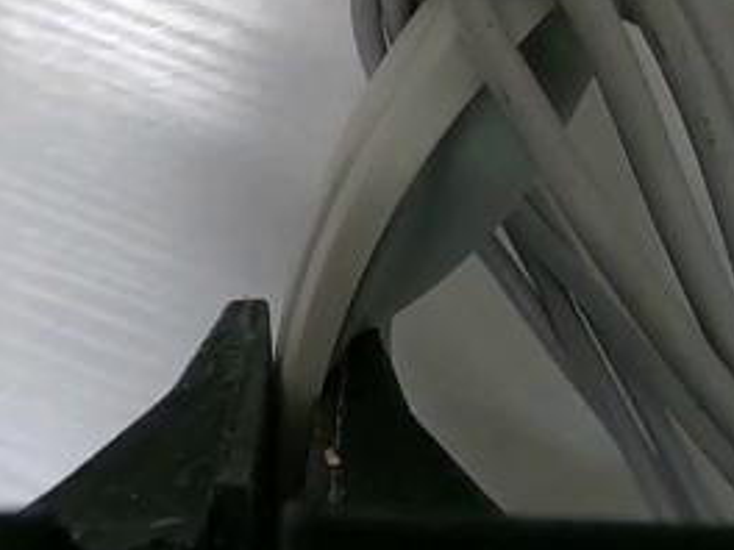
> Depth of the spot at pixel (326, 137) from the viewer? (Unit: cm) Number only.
18.0
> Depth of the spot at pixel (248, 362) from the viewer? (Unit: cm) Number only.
12.2
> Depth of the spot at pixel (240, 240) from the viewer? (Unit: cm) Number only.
18.4
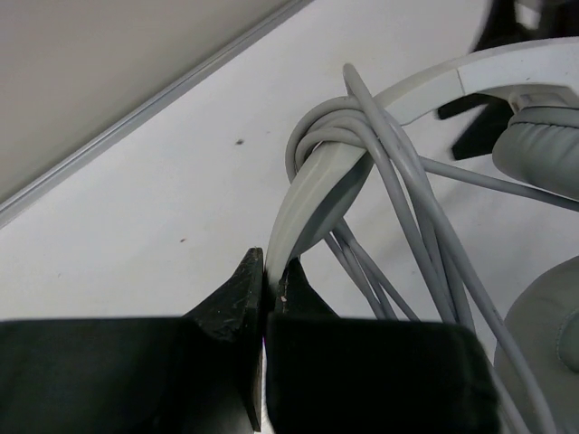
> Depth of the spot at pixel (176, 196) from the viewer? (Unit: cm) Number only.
53.2
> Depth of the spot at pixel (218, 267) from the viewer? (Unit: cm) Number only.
48.8
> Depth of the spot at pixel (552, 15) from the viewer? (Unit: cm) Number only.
20.8
